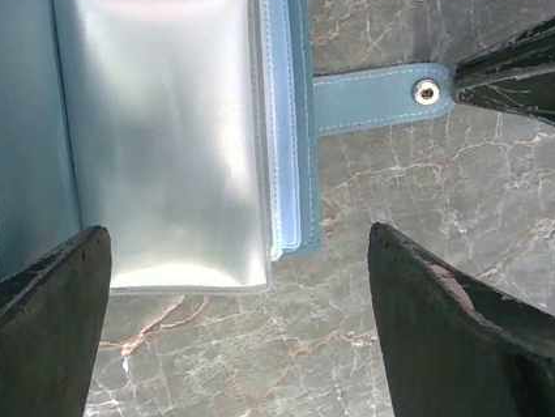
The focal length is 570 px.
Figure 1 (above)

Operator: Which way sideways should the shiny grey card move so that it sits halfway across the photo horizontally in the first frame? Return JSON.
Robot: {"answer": "right"}
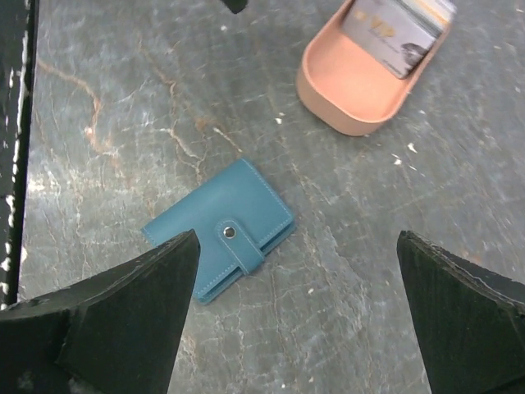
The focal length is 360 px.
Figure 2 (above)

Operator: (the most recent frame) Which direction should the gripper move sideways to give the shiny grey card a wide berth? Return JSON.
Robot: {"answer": "left"}
